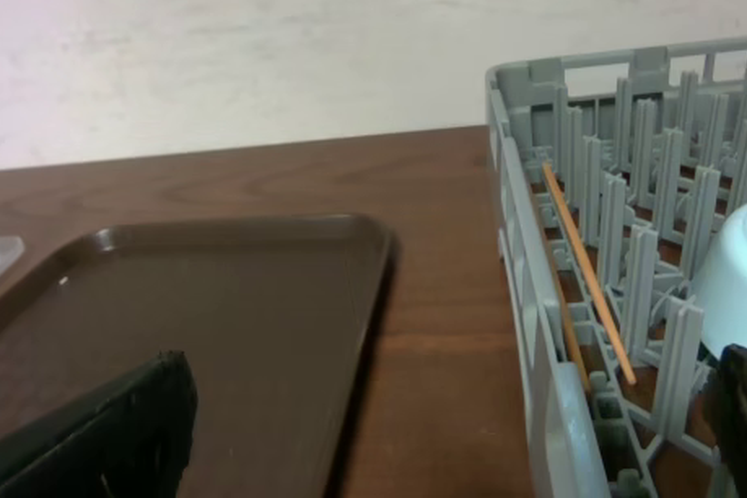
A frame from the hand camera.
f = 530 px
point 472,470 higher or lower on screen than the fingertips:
lower
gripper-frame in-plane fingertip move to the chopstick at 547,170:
9.1 centimetres right, 9.8 centimetres down
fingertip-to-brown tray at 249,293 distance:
33.5 centimetres
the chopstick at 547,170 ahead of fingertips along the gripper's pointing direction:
37.0 centimetres
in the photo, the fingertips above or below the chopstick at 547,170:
below
